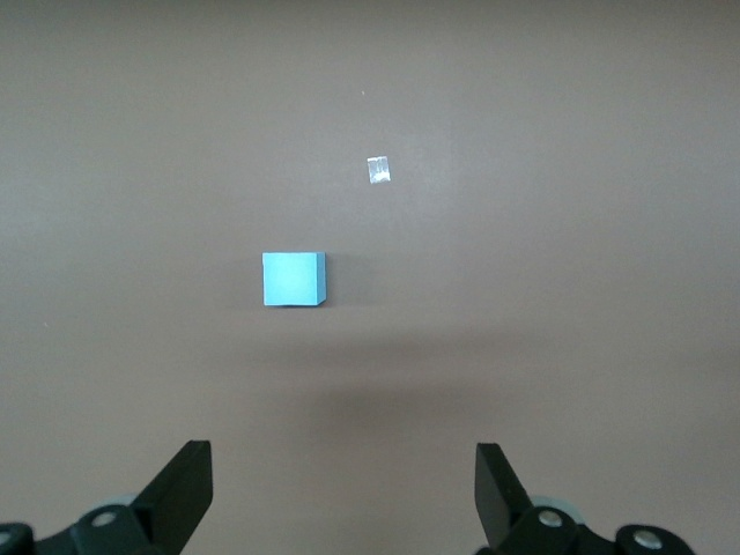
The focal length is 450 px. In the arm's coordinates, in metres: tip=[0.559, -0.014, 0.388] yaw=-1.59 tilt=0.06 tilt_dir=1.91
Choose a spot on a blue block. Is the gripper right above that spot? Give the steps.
Blue block: at (294, 274)
Spot straight below the gripper: (384, 298)
Gap right in the image ≈ -0.097 m
Gap up in the image ≈ 0.036 m
Image right, in the arm's axes = (cos(yaw), sin(yaw)) = (cos(-1.59), sin(-1.59)) = (-0.019, -1.000)
Image up, in the arm's axes = (-sin(yaw), cos(yaw)) = (1.000, -0.019)
Move = gap right × image right + gap up × image up = -0.097 × (-0.019, -1.000) + 0.036 × (1.000, -0.019) = (0.038, 0.096) m
Goal = tip + move = (0.559, -0.014) + (0.038, 0.096) = (0.597, 0.082) m
Length of the move = √(0.038² + 0.096²) = 0.103 m
Lined up (within 0.02 m)? 0.103 ≥ 0.02, so no
